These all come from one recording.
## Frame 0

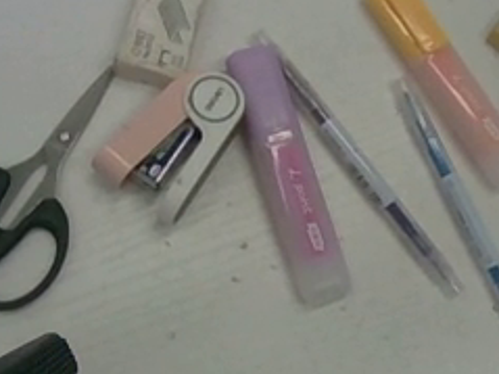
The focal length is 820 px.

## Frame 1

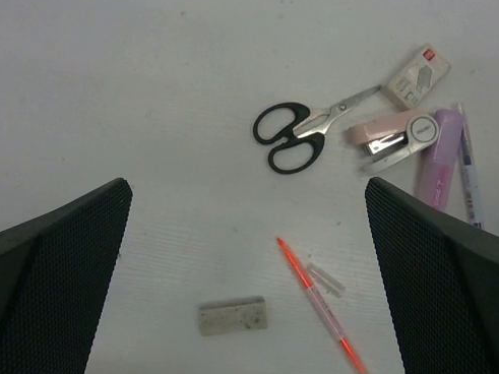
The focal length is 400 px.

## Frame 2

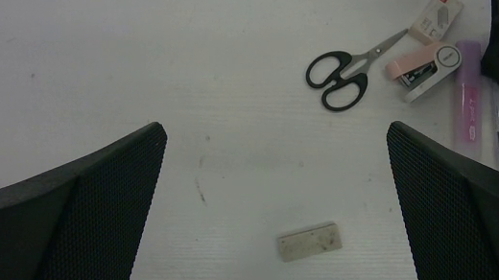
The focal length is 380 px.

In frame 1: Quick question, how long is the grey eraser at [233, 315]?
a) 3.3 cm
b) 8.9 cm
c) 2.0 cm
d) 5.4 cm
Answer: d) 5.4 cm
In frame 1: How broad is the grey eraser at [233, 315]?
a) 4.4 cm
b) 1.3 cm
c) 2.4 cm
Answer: c) 2.4 cm
